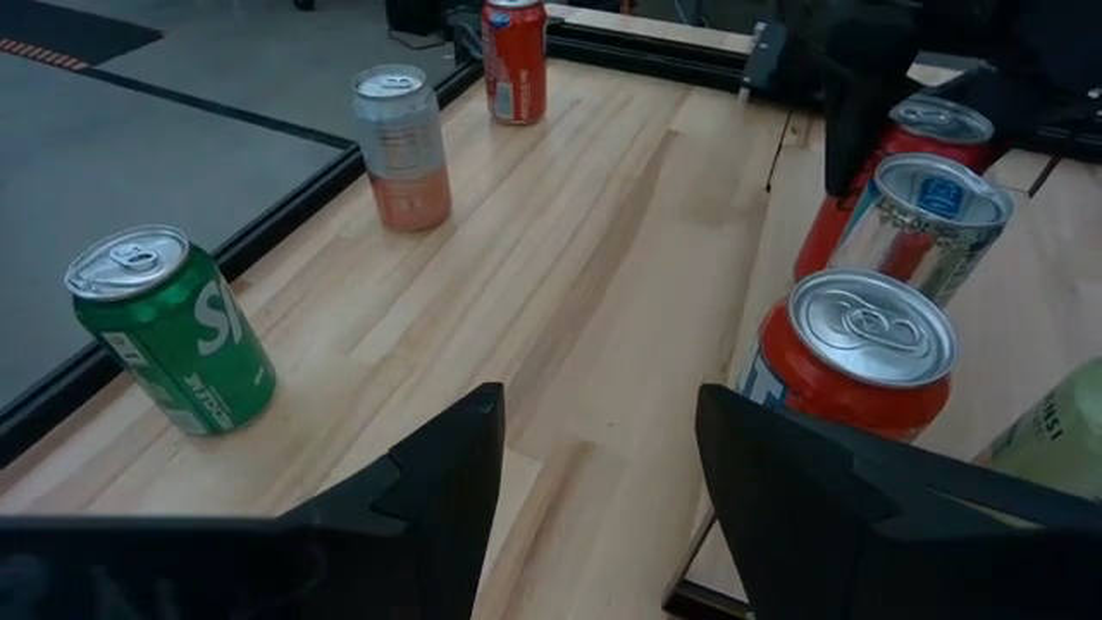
Operator: Which way would a fan aimed from the orange-red can at column 503, row 49 at the orange can at column 851, row 362 push the air, right or left as seen by the camera?
Robot: Right
Operator: Scanning the photo bottom row first and moving up, which gets encountered earlier, the green can at column 155, row 307 or the orange-red can at column 503, row 49?
Robot: The green can
Operator: For the green can at column 155, row 307 to be deleted by the crop, which half of the frame should be trimmed off, right or left?
Robot: Left
Operator: Using column numbers that increase to the right, is the column of the green can at column 155, row 307 the smaller number compared with the orange can at column 851, row 362?
Robot: Yes
Operator: Would lifting the silver can at column 932, row 214 straight up in the picture leave it on the right side of the image?
Robot: Yes
Operator: With two side-by-side cameras at this spot, which would have the bigger pixel offset between views: the green can at column 155, row 307 or the orange can at column 851, row 362?
Robot: The orange can
